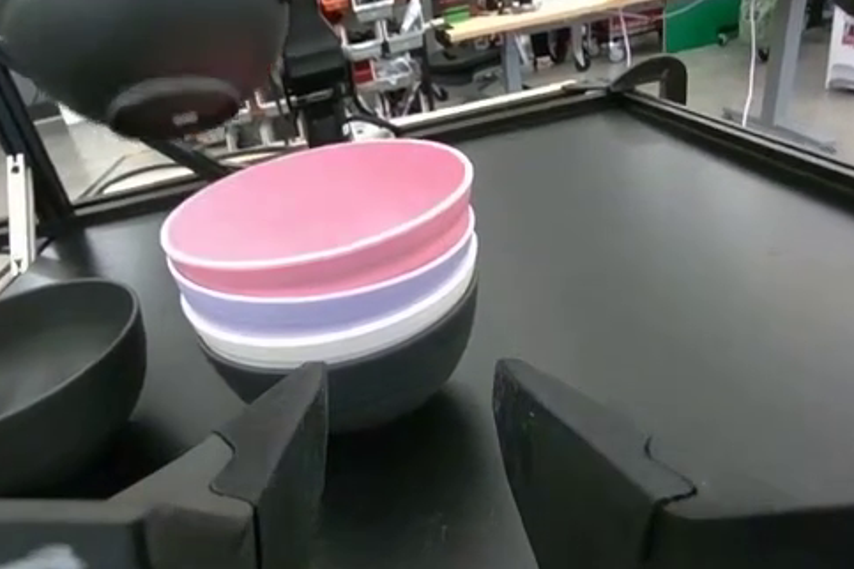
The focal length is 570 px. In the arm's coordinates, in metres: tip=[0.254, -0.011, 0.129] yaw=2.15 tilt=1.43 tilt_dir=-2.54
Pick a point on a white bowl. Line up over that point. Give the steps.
White bowl: at (319, 340)
Where the gripper would land: below the image
Error right in the image ≈ -0.038 m
Error up in the image ≈ 0.110 m
Image right, in the arm's axes = (cos(yaw), sin(yaw)) = (cos(2.15), sin(2.15)) = (-0.547, 0.837)
Image up, in the arm's axes = (-sin(yaw), cos(yaw)) = (-0.837, -0.547)
Move = error right × image right + error up × image up = -0.038 × (-0.547, 0.837) + 0.110 × (-0.837, -0.547) = (-0.071, -0.092) m
New position = tip + move = (0.254, -0.011) + (-0.071, -0.092) = (0.183, -0.103) m
Length of the move = √((-0.071)² + (-0.092)²) = 0.116 m
Lined up already (within 0.02 m)? 0.116 ≥ 0.02, so no
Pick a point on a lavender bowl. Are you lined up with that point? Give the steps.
Lavender bowl: at (370, 292)
Where the gripper would land: below the image
Error right in the image ≈ -0.013 m
Error up in the image ≈ 0.111 m
Image right, in the arm's axes = (cos(yaw), sin(yaw)) = (cos(2.15), sin(2.15)) = (-0.547, 0.837)
Image up, in the arm's axes = (-sin(yaw), cos(yaw)) = (-0.837, -0.547)
Move = error right × image right + error up × image up = -0.013 × (-0.547, 0.837) + 0.111 × (-0.837, -0.547) = (-0.086, -0.072) m
New position = tip + move = (0.254, -0.011) + (-0.086, -0.072) = (0.168, -0.083) m
Length of the move = √((-0.086)² + (-0.072)²) = 0.112 m
Lined up (within 0.02 m)? 0.112 ≥ 0.02, so no
